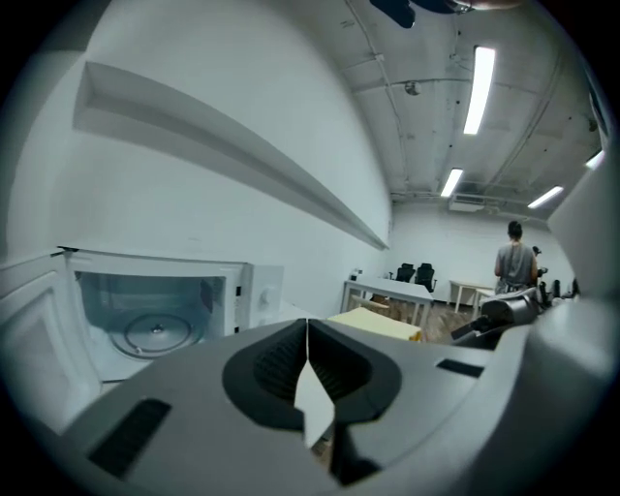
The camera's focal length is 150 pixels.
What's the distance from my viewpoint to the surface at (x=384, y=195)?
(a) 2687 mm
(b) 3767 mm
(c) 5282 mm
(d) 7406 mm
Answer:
(a) 2687 mm
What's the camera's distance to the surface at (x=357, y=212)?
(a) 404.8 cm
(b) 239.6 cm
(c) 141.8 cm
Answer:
(c) 141.8 cm
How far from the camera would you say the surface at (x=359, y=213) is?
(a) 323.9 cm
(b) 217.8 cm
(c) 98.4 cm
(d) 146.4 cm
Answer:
(d) 146.4 cm
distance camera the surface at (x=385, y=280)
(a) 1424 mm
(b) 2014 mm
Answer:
(b) 2014 mm
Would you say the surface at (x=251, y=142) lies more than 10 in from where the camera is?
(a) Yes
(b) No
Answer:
(a) Yes
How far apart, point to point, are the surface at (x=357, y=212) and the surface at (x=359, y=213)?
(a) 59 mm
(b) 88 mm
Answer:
(a) 59 mm
